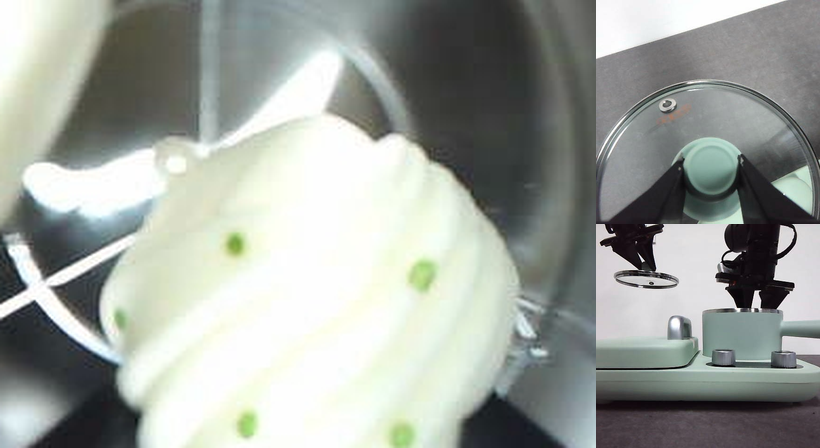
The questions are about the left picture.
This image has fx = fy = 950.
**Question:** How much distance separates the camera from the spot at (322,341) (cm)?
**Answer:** about 10.1 cm

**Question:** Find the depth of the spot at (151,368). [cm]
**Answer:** about 10.4 cm

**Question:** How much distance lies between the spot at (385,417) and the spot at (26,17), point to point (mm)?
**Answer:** about 57 mm

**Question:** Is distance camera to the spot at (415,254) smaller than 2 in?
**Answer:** nope

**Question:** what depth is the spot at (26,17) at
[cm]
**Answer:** about 10.1 cm

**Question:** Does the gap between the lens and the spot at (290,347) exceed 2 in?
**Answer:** yep

